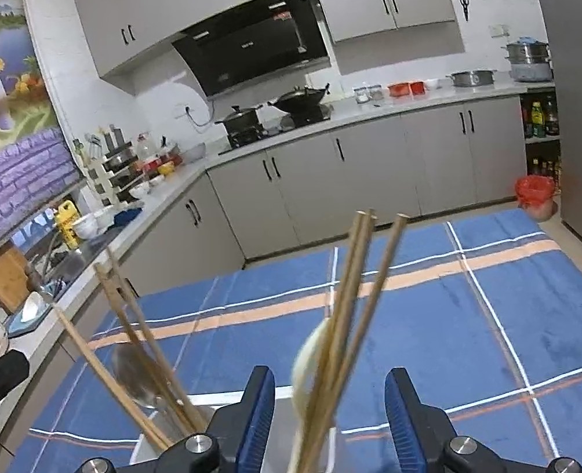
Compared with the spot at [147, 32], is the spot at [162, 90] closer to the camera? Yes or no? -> no
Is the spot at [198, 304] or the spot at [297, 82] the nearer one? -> the spot at [198, 304]
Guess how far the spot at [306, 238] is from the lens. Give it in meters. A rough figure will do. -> 2.3 m
